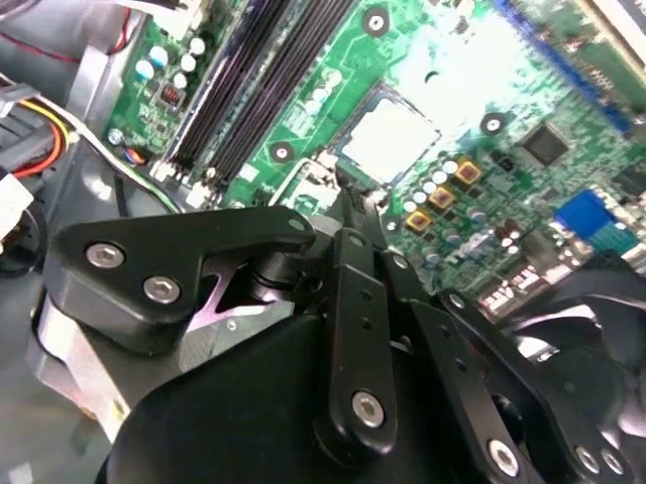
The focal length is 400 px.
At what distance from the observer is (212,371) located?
0.065 m

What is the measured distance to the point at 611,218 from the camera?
197 mm

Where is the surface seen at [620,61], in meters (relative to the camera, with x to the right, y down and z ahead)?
(0.088, -0.052, 0.116)

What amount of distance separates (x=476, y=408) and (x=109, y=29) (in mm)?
215

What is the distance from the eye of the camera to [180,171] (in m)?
0.199

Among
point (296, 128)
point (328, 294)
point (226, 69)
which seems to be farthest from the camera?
point (296, 128)

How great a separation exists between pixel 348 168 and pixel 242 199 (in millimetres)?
61

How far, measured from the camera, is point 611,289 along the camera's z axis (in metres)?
0.168

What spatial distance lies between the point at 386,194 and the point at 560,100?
9.3cm

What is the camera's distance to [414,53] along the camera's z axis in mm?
178

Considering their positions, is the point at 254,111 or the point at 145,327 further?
the point at 254,111

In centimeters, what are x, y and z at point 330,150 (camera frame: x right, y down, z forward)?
(0.4, -4.4, 20.2)

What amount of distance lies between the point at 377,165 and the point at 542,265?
0.102 meters

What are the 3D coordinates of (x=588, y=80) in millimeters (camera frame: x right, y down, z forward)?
(109, -65, 161)

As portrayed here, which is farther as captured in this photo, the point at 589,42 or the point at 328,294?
the point at 589,42

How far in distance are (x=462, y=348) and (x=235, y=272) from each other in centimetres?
6.4

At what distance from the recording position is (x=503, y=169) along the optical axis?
208 mm

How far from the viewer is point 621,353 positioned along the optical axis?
0.156m

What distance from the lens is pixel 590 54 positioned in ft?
0.427

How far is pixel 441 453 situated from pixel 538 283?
0.658 feet

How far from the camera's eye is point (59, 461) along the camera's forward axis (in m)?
0.194

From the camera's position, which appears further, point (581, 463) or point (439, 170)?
point (439, 170)

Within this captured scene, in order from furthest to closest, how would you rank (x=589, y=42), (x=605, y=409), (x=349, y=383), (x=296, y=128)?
(x=296, y=128)
(x=605, y=409)
(x=589, y=42)
(x=349, y=383)
